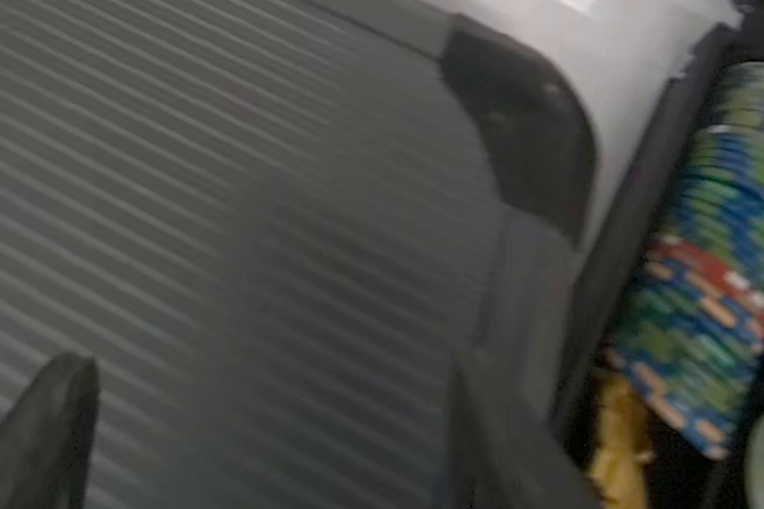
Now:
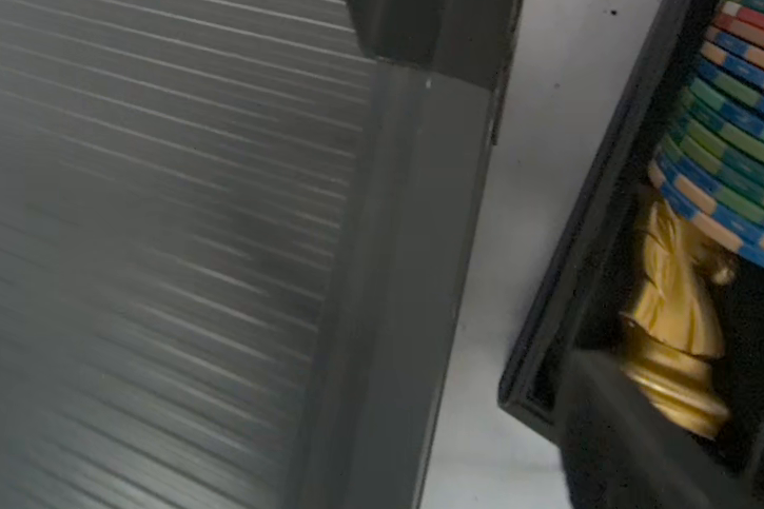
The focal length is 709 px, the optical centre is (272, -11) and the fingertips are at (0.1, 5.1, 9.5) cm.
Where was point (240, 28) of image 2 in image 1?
[388, 150]
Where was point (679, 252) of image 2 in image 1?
[627, 427]
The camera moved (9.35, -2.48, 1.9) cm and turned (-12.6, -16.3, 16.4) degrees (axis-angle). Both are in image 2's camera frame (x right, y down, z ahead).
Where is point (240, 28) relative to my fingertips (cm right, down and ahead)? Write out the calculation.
Same point in image 1: (388, 150)
Lens distortion: small
With the camera's turn undone = (388, 150) rotated by (12.6, 16.3, -16.4) degrees = (627, -72)
Parallax in x = 627 - 240 = 387 px
Pixels from centre = 627 - 272 = 355 px
Depth = (focal length * move right - pixels from centre * move ahead) / parallax = (709 * 9.35 - 355 * 1.9) / 387 = (6629.15 - 674.5) / 387 = 5954.65 / 387 = 15.4 cm
Right of the camera = (x - centre x) * depth / focal length = (240 - 272) * 15.4 / 709 = -0.7 cm
Down from the camera = (y - centre y) * depth / focal length = (28 - (-11)) * 15.4 / 709 = 0.8 cm
From the fingertips = (right, down, depth) - fingertips = (-0.7, 0.8, 15.4) - (0.1, 5.1, 9.5) = (-0.8, -4.3, 5.9) cm
Would closing now pinch that exact spot? no
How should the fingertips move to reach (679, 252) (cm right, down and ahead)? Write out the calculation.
Same point in image 1: (627, 427)
Lens distortion: small
With the camera's turn undone = (627, 427) rotated by (12.6, 16.3, -16.4) degrees = (984, 151)
Parallax in x = 984 - 679 = 305 px
Pixels from centre = 984 - 272 = 712 px
Depth = (focal length * move right - pixels from centre * move ahead) / parallax = (709 * 9.35 - 712 * 1.9) / 305 = (6629.15 - 1352.8) / 305 = 5276.35 / 305 = 17.3 cm
Right of the camera ~ 10.0 cm
Down from the camera ~ 6.0 cm
From the fingertips = (right, down, depth) - fingertips = (10.0, 6.0, 17.3) - (0.1, 5.1, 9.5) = (9.9, 0.9, 7.8) cm
Would closing now pinch that exact spot? no
